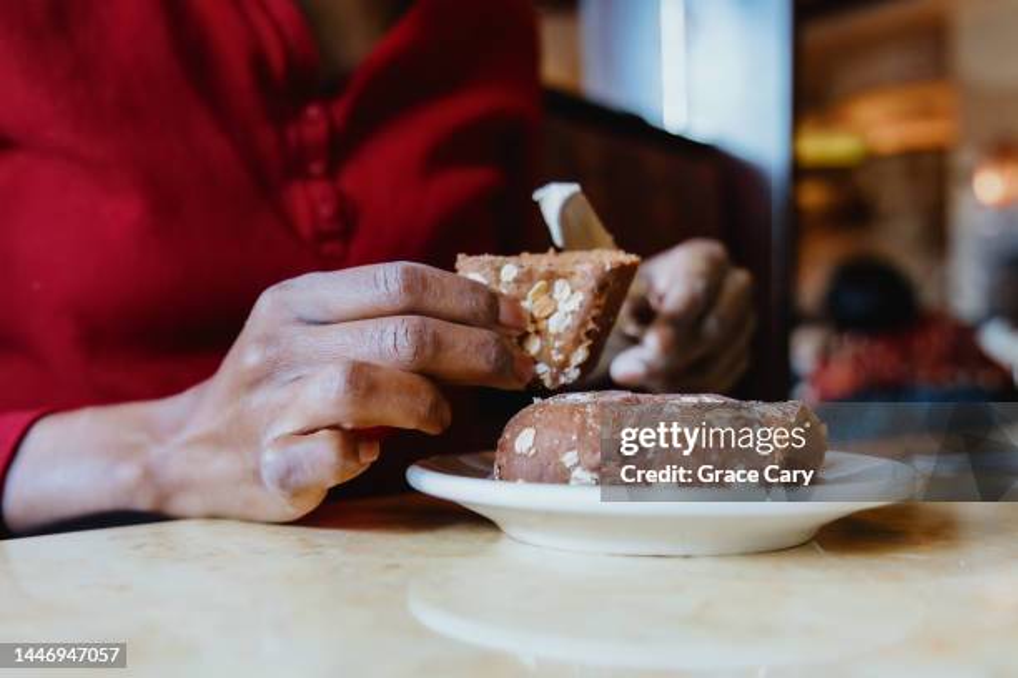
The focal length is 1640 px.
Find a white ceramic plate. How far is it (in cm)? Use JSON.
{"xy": [661, 517], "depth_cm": 53.5}
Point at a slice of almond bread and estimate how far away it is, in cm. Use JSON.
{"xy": [561, 303], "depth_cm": 61.3}
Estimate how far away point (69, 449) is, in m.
0.67
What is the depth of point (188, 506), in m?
0.66
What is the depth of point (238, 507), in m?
0.64
